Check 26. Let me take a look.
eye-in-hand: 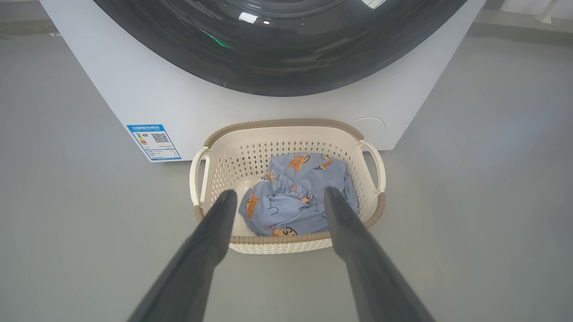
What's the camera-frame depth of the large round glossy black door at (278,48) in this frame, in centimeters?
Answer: 28.5 cm
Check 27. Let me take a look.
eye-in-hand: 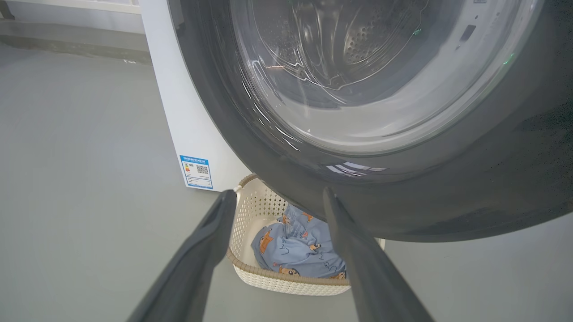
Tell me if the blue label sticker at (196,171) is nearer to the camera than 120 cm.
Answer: Yep
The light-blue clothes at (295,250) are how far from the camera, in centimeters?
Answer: 39.1 cm
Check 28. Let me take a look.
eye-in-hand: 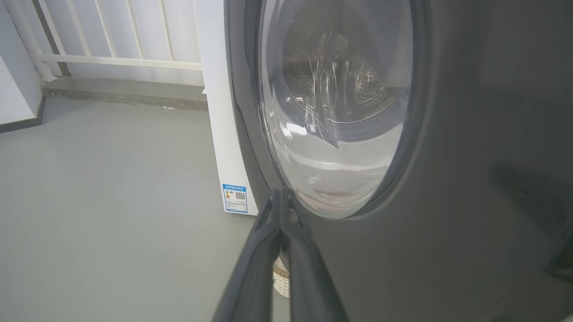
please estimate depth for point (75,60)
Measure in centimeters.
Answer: 114.9 cm
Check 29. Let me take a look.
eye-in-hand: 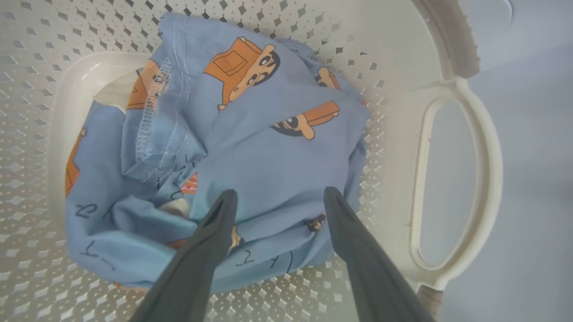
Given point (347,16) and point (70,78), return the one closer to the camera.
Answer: Point (347,16)
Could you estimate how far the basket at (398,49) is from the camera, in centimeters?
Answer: 10.8 cm
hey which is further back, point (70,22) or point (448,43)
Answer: Point (70,22)
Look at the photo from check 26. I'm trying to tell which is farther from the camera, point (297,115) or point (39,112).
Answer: Point (39,112)
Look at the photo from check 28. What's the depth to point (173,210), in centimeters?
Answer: 65.8 cm
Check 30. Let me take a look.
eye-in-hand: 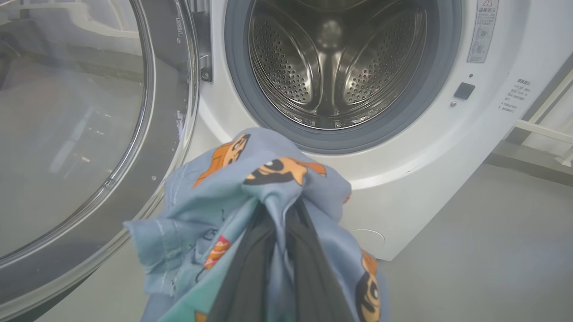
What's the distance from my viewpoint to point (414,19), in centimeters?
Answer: 29.0 cm
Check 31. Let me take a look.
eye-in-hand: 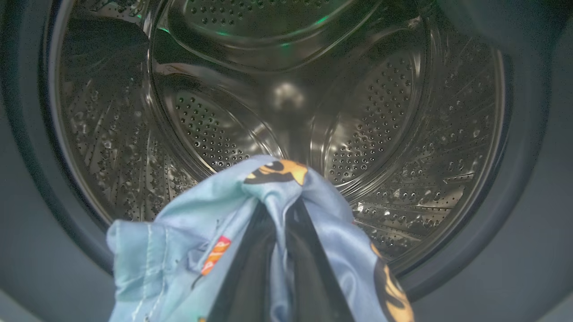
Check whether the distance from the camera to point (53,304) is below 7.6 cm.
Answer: Nope
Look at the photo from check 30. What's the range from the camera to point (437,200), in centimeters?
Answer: 41.2 cm
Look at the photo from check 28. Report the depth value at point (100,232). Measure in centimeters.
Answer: 57.9 cm
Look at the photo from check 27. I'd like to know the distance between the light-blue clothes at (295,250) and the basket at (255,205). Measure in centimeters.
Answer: 15.9 cm
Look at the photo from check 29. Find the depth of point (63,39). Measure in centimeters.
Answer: 13.9 cm
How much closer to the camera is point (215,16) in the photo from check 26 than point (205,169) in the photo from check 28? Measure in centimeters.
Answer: 55.8 cm
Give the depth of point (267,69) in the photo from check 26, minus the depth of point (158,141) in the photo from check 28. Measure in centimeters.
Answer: -65.4 cm
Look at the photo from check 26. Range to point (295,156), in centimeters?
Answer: 44.0 cm
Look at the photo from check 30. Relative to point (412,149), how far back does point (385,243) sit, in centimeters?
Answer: 14.0 cm
